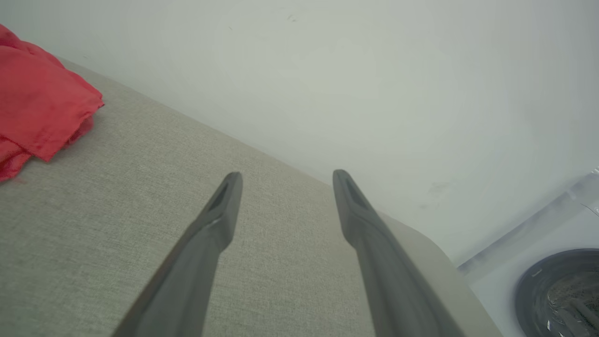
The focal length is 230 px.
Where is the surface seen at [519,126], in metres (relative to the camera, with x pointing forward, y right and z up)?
(0.739, 0.744, 0.117)

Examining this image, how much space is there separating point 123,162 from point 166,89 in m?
0.382

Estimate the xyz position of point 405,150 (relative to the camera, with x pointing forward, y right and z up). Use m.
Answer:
(0.736, 0.347, 0.032)

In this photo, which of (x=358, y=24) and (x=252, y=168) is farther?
(x=358, y=24)

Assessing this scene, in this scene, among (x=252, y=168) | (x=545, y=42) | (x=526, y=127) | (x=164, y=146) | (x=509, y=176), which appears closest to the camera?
(x=164, y=146)

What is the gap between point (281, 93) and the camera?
1.978 feet

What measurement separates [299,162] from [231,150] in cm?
32.0

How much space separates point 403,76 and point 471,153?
0.404 meters

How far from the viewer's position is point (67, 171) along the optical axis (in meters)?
0.212

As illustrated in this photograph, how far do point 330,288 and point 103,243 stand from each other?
0.244m

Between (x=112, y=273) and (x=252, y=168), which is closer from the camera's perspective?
(x=112, y=273)

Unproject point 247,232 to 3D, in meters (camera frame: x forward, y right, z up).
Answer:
(0.280, -0.061, -0.088)

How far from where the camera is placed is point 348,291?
0.299m

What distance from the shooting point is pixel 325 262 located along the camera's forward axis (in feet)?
1.040

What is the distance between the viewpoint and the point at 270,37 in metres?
0.537

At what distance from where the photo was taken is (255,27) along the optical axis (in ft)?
1.718

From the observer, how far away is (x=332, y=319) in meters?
0.254

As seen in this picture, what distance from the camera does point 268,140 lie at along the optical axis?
2.182 feet

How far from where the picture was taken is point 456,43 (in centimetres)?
59.1

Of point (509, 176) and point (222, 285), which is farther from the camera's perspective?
point (509, 176)

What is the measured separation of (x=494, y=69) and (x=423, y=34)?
263 mm

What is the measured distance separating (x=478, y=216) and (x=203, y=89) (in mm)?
1149

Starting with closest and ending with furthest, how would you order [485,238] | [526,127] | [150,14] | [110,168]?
[110,168]
[150,14]
[526,127]
[485,238]
